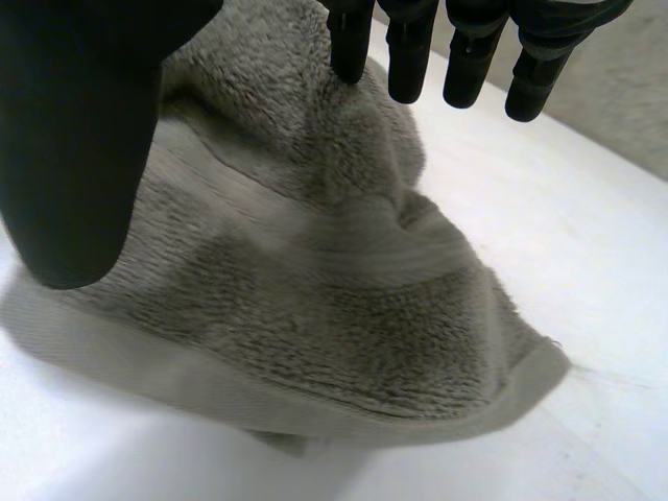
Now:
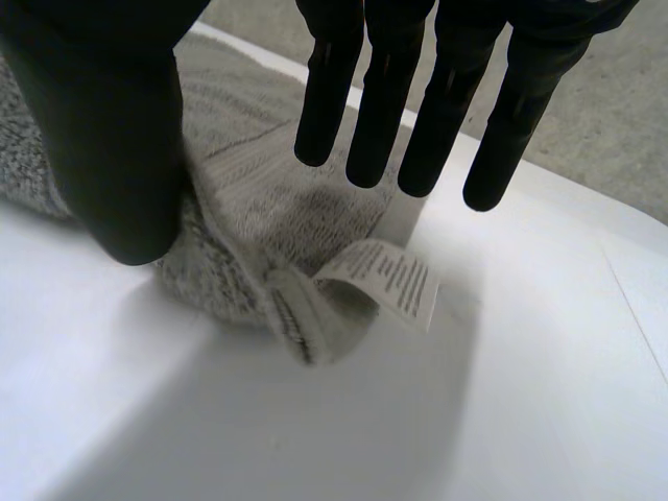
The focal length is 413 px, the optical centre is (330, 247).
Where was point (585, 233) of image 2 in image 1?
out of view
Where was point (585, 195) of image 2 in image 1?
out of view
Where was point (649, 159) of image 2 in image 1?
out of view
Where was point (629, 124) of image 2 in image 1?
out of view
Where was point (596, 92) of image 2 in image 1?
out of view
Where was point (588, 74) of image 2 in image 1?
out of view
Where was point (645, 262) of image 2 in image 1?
out of view
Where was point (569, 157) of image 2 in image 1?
out of view
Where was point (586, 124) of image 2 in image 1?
out of view
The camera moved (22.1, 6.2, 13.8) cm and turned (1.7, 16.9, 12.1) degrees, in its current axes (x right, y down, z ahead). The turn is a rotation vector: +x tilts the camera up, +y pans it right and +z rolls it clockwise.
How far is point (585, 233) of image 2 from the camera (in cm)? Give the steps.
Match in image 1: out of view, so can't triangulate
Estimated depth ≈ 39.4 cm
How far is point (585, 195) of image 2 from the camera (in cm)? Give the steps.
Match in image 1: out of view, so can't triangulate
Estimated depth ≈ 46.5 cm
